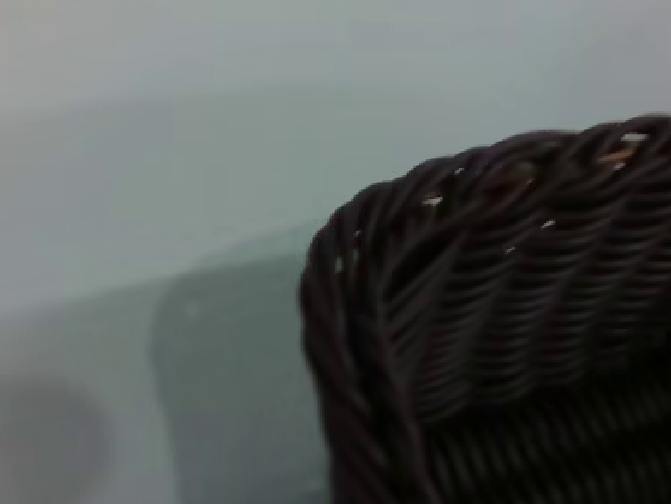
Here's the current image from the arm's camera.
Comparing pixel (505, 57) and pixel (293, 494), the smaller distance from the camera belongs to pixel (293, 494).
The range from the camera to the brown basket seen at (591, 407) is 36.0cm.
The z-distance from the camera to pixel (428, 14) is 45.0cm.
The distance from the camera to pixel (577, 444) comes out to 35.0cm.
In this image, the depth of pixel (339, 143) is roughly 39.3cm.
The photo places pixel (184, 45) at a depth of 39.4cm.
